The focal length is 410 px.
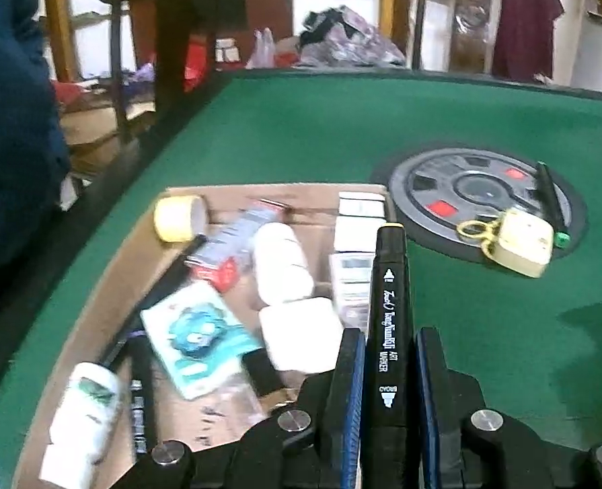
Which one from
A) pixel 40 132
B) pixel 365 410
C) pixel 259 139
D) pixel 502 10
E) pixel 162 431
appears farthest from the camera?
pixel 502 10

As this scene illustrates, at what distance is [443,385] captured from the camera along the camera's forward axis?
0.09 metres

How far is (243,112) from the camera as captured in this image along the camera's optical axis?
1.945ft

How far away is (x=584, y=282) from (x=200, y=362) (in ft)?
0.96

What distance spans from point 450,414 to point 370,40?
76.42 inches

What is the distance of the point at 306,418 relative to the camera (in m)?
0.08

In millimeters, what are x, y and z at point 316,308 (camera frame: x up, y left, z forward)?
(-39, -9, 250)

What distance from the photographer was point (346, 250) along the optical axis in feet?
0.92

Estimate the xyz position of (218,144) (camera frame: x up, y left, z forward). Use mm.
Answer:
(125, 108, 512)

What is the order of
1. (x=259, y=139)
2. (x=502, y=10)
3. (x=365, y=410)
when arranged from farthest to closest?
(x=502, y=10), (x=259, y=139), (x=365, y=410)

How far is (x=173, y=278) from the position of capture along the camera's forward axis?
301 millimetres

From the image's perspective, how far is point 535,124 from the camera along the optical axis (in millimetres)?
529

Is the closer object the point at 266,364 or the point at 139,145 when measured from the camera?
the point at 266,364

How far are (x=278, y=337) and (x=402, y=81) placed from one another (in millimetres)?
596

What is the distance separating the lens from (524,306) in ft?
0.89

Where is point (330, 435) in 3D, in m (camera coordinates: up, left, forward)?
(-0.039, -0.005, 0.078)

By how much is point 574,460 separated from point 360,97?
62.3 centimetres

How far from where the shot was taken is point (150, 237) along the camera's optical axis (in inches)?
13.06

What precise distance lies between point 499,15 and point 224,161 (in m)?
1.15

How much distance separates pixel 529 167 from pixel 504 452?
44.6 centimetres

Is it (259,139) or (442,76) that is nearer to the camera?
(259,139)

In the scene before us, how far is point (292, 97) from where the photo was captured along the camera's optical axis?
631 mm

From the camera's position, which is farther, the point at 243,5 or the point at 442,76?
the point at 243,5
